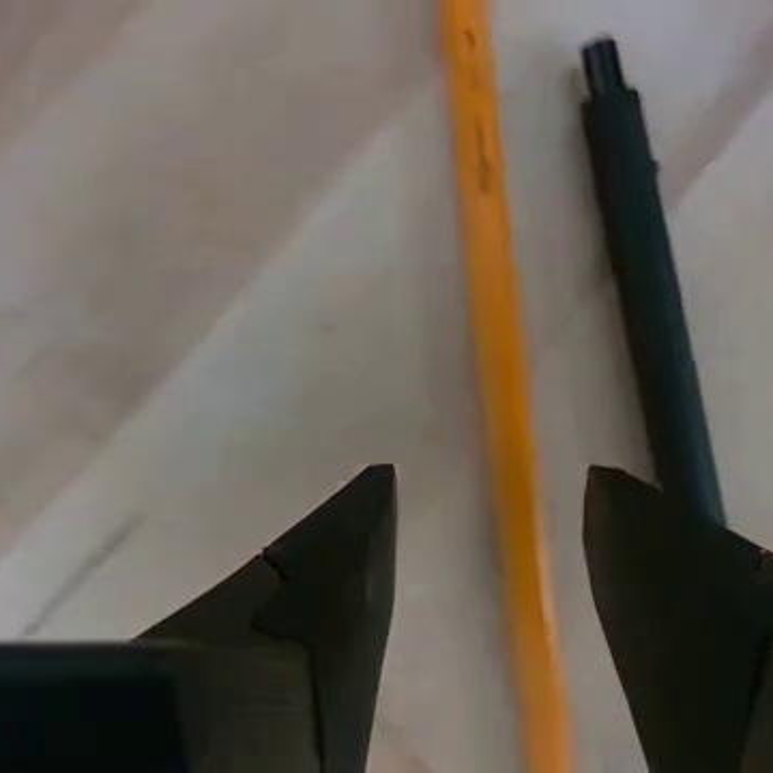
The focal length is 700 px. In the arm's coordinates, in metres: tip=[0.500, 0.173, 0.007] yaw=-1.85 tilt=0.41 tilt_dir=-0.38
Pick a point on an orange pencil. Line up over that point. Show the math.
Orange pencil: at (492, 368)
Spot straight below the gripper: (498, 493)
Error right in the image ≈ -0.001 m
Error up in the image ≈ 0.022 m
Image right, in the arm's axes = (cos(yaw), sin(yaw)) = (cos(-1.85), sin(-1.85)) = (-0.276, -0.961)
Image up, in the arm's axes = (-sin(yaw), cos(yaw)) = (0.961, -0.276)
Move = error right * image right + error up * image up = -0.001 * (-0.276, -0.961) + 0.022 * (0.961, -0.276) = (0.021, -0.005) m
Goal = tip + move = (0.500, 0.173) + (0.021, -0.005) = (0.521, 0.168) m
Length of the move = sqrt(0.021^2 + (-0.005)^2) = 0.022 m
Lined up already (within 0.02 m)? 0.022 >= 0.02, so no
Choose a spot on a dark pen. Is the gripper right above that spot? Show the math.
Dark pen: at (645, 280)
Spot straight below the gripper: (498, 493)
Error right in the image ≈ 0.024 m
Error up in the image ≈ 0.036 m
Image right, in the arm's axes = (cos(yaw), sin(yaw)) = (cos(-1.85), sin(-1.85)) = (-0.276, -0.961)
Image up, in the arm's axes = (-sin(yaw), cos(yaw)) = (0.961, -0.276)
Move = error right * image right + error up * image up = 0.024 * (-0.276, -0.961) + 0.036 * (0.961, -0.276) = (0.028, -0.033) m
Goal = tip + move = (0.500, 0.173) + (0.028, -0.033) = (0.528, 0.140) m
Length of the move = sqrt(0.028^2 + (-0.033)^2) = 0.043 m
Lined up (within 0.02 m)? 0.043 >= 0.02, so no
